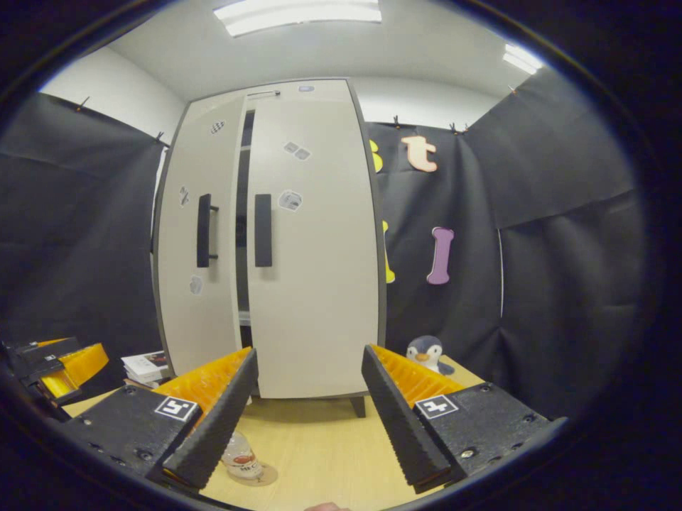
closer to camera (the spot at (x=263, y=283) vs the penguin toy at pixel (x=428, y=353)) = spot at (x=263, y=283)
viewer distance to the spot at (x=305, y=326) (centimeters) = 41.6
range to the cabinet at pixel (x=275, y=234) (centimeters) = 42.5
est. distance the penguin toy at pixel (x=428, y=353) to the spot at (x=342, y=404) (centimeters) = 32.3
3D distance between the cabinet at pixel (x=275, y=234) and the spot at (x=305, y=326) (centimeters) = 21.3
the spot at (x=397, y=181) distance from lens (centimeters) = 99.5
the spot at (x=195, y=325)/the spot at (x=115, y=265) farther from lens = spot at (x=115, y=265)
